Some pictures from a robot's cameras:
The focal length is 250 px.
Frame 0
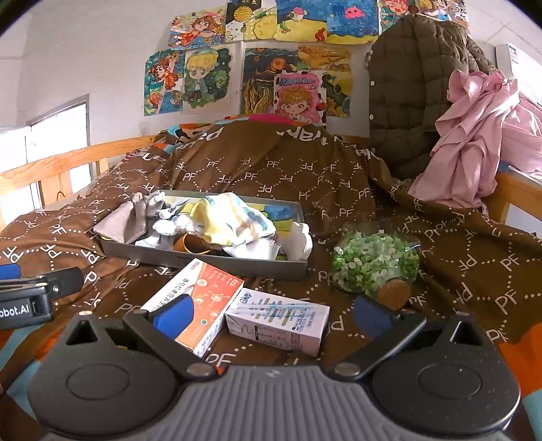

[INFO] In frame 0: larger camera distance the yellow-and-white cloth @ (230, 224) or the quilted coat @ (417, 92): quilted coat
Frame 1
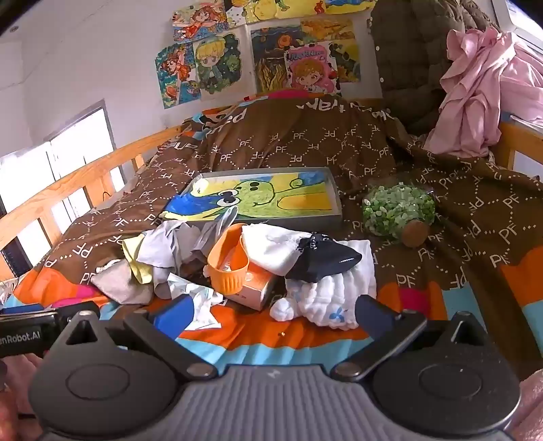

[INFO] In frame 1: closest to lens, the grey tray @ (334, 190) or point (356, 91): grey tray @ (334, 190)
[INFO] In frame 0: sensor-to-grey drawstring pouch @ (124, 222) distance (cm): 40.1
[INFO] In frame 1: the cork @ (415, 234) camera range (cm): 34.1
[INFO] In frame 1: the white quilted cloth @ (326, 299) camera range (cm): 28.5
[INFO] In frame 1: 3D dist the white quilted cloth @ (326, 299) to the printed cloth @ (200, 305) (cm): 14.5
